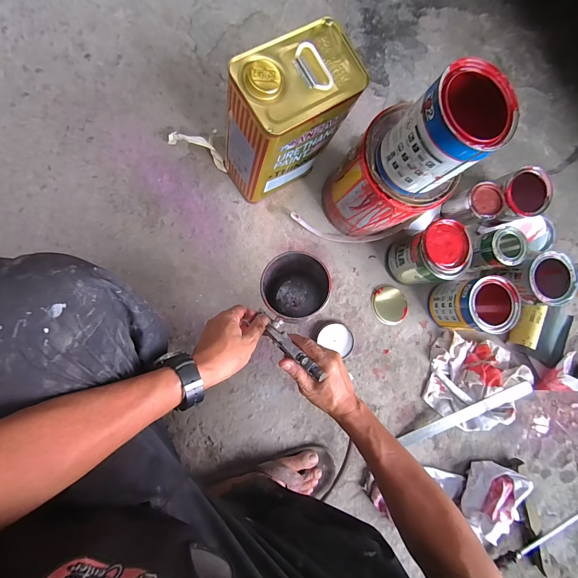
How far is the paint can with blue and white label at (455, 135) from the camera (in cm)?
37.7
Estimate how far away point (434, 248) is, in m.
0.549
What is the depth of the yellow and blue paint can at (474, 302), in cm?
61.6
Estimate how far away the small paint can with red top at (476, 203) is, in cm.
64.5
